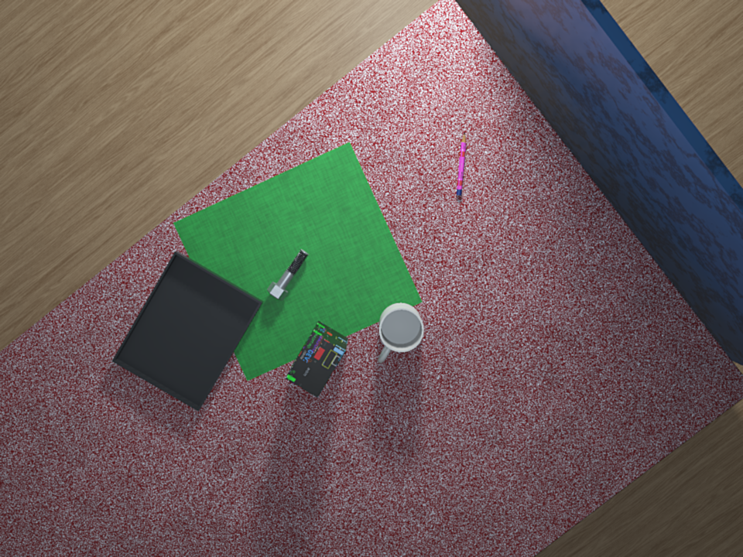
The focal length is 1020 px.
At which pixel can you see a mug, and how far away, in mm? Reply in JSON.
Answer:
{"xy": [399, 329], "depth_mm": 1908}

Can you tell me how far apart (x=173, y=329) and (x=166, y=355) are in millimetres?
51

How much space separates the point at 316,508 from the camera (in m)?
1.941

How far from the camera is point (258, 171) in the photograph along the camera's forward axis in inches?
74.48

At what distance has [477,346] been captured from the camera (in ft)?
6.281

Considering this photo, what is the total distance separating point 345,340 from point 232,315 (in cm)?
22.1

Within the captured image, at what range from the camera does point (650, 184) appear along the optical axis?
1716 millimetres

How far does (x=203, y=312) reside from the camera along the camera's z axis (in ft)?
6.266

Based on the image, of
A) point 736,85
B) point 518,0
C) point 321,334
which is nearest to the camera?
point 518,0

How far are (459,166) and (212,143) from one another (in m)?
0.865

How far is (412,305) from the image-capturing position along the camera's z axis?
6.263 ft

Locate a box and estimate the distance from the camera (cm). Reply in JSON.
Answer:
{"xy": [317, 359], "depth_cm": 174.7}

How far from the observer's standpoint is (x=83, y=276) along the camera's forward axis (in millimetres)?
2561

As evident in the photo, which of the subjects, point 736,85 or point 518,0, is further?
point 736,85

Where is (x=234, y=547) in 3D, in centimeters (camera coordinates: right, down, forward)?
(-26.2, 51.2, 194.8)

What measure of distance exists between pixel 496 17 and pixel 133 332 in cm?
88.8

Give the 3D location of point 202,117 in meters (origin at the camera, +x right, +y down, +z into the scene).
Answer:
(-0.418, -0.399, 2.528)

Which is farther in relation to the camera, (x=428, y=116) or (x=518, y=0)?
(x=428, y=116)

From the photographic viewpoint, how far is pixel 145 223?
2550mm
